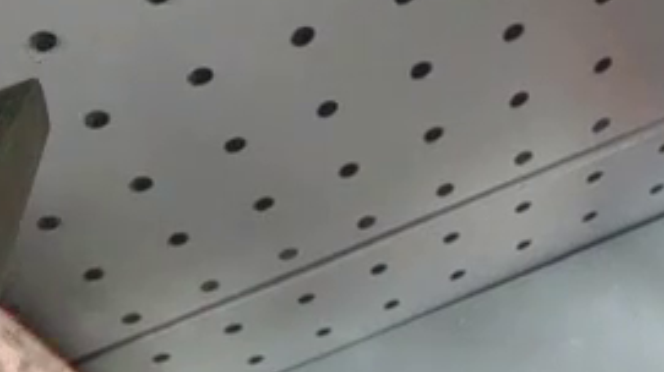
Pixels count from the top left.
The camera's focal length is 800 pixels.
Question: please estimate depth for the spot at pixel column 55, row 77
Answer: 16.3 cm

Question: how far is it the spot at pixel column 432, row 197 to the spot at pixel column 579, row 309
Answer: 7.9 cm

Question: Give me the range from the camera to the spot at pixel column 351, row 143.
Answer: 21.1 cm

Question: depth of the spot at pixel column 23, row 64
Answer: 15.8 cm

